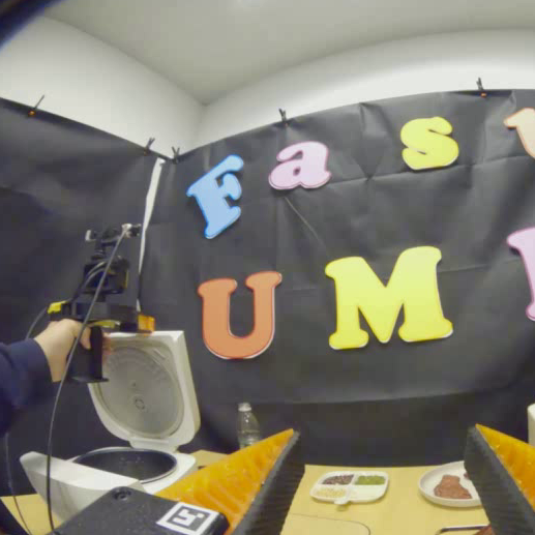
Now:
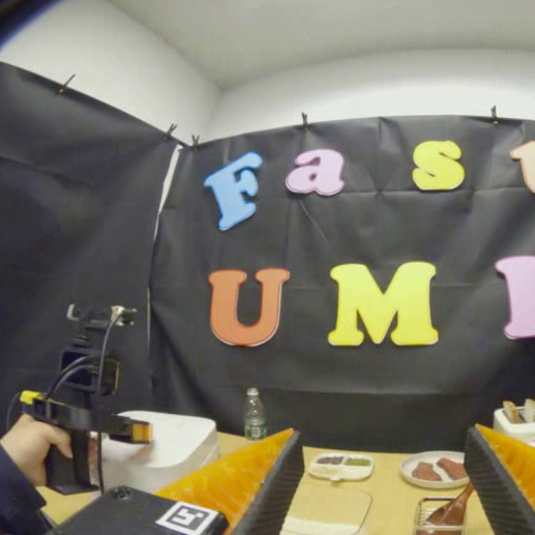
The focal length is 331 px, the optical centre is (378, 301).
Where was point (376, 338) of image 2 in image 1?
[382, 337]
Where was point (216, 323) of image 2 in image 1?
[209, 337]
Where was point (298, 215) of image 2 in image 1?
[286, 213]
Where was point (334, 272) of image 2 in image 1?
[329, 269]
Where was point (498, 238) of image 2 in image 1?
[505, 212]
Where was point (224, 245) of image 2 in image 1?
[211, 254]
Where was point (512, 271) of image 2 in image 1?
[527, 245]
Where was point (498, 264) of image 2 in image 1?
[510, 239]
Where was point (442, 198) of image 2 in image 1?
[438, 176]
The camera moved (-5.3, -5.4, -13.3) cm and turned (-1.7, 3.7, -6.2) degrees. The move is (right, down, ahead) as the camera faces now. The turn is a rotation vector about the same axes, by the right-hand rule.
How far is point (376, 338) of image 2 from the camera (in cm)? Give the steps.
In image 1: (382, 337)
Lens distortion: too large to triangulate
Estimated depth ≈ 110.0 cm
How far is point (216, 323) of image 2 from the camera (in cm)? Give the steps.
In image 1: (209, 337)
Lens distortion: too large to triangulate
Estimated depth ≈ 112.4 cm
